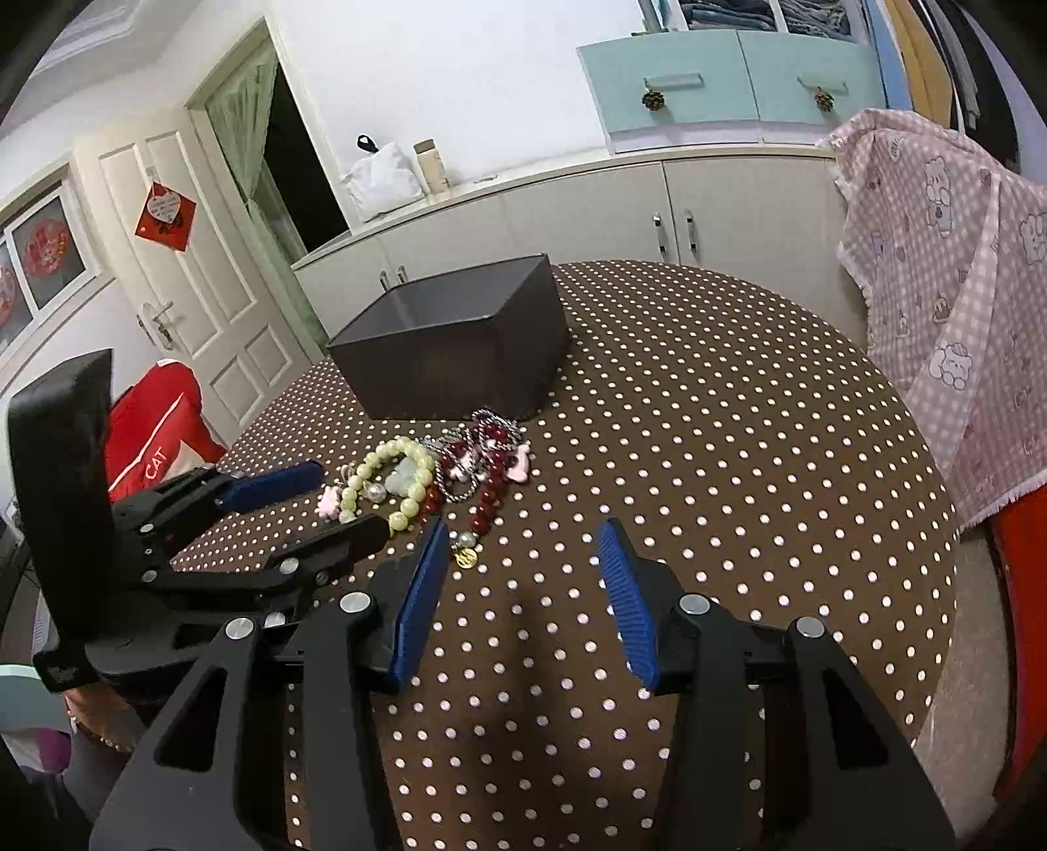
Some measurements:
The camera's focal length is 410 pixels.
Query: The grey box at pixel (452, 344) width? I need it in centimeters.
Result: About 15.9 centimeters
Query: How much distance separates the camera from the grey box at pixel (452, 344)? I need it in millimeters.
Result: About 213 millimeters
